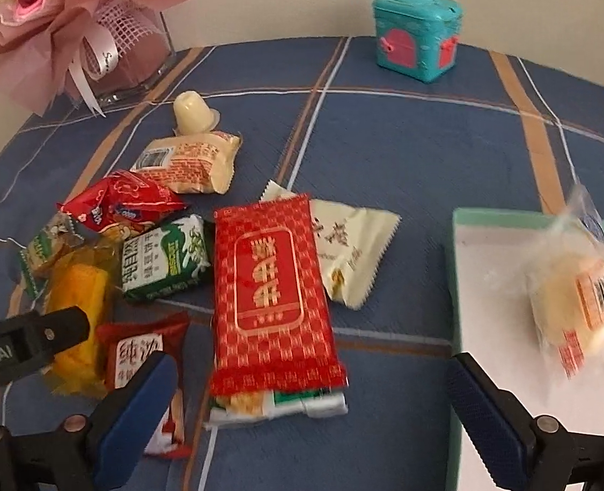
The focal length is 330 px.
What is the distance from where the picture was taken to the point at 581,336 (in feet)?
0.375

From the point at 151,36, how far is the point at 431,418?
19.53 inches

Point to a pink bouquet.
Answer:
(71, 3)

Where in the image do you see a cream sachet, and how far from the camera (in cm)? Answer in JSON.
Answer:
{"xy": [351, 255], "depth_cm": 18.4}

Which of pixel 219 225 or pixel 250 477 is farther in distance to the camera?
pixel 219 225

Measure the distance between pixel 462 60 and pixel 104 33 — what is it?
16.21 inches

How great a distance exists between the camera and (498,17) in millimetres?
295

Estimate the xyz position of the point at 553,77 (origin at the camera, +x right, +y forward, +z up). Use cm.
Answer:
(32.8, 29.8, 22.7)

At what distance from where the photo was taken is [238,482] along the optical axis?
5.34 inches

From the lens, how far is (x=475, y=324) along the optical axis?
6.38 inches

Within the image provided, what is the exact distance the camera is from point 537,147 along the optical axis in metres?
0.228

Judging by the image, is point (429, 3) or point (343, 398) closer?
point (343, 398)

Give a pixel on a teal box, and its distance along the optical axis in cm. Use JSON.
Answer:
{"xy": [418, 30], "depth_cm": 25.3}

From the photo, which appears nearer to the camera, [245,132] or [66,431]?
[66,431]

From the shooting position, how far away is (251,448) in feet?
0.477

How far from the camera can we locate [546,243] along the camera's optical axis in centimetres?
14.0

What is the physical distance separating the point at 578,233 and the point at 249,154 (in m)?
0.240

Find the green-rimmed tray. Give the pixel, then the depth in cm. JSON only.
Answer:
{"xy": [455, 287], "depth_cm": 15.4}

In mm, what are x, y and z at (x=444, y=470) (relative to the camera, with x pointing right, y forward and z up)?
(70, 125, -111)

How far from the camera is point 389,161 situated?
237 mm

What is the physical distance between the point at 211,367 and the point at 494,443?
0.150m
